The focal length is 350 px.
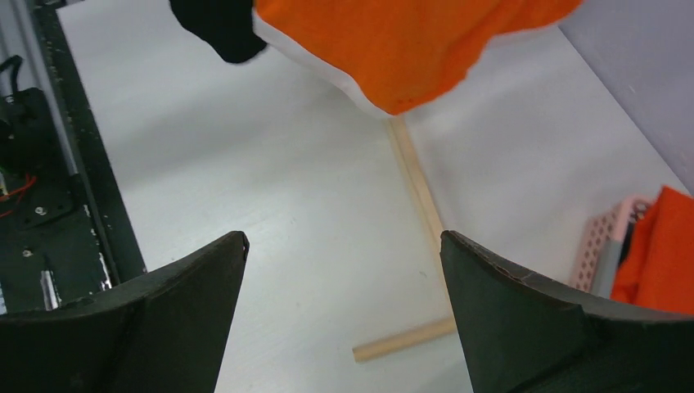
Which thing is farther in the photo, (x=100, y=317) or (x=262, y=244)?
(x=262, y=244)

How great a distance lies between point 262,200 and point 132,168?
18.2 centimetres

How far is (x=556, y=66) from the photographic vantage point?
538 millimetres

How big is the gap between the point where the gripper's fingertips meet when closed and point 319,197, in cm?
32.1

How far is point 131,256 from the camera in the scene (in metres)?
0.440

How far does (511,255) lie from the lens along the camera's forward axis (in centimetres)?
45.5

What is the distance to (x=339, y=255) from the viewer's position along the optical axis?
1.468ft

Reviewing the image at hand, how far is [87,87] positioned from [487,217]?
591 mm

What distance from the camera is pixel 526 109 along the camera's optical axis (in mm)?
516

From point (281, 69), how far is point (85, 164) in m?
0.298

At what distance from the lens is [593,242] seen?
424 millimetres

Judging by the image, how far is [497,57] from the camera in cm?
54.0

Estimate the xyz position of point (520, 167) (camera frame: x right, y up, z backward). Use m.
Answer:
(0.243, 0.042, -0.490)

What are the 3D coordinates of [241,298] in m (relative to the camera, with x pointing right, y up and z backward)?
(-0.127, -0.122, -0.429)

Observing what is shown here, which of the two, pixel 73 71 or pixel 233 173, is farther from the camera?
pixel 73 71

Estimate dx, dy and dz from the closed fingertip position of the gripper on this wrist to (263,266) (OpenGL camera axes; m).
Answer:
(-0.101, -0.069, -0.291)

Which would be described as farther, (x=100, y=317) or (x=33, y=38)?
(x=33, y=38)

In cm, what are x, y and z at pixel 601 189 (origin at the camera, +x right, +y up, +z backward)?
(35.3, 1.1, -48.4)

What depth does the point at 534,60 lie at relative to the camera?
540mm

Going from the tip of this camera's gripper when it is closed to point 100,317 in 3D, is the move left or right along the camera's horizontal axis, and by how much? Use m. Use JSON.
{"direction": "left", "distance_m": 0.042}

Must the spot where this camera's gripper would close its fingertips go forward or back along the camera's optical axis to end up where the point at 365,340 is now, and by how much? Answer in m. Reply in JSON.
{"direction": "forward", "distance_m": 0.271}

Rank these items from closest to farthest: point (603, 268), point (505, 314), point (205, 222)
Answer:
point (505, 314)
point (603, 268)
point (205, 222)

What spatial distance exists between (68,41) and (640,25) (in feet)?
2.647

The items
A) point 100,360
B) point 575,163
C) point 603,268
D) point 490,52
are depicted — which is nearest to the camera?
point 100,360

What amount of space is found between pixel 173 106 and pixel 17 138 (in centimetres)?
18.0

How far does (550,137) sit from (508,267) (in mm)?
484

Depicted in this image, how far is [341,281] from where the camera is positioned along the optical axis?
1.439 feet
